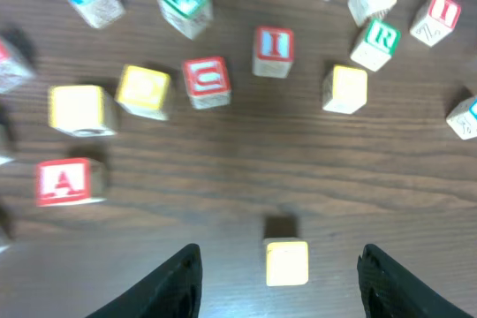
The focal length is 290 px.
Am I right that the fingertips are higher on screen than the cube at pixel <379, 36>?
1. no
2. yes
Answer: 1
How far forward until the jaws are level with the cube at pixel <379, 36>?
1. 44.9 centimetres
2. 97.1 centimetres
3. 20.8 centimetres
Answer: 3
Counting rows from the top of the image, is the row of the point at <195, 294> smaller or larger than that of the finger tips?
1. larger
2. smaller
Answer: 1
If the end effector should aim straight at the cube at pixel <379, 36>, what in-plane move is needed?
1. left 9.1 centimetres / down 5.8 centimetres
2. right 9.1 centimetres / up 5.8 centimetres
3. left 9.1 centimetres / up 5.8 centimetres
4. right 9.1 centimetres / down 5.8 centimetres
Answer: 2
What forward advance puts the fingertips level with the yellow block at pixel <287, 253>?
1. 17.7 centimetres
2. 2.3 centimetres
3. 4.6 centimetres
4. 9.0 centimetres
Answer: 4
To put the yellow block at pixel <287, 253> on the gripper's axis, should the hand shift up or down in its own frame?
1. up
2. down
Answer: 2
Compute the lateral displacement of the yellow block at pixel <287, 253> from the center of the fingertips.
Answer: Right 0.7 centimetres.
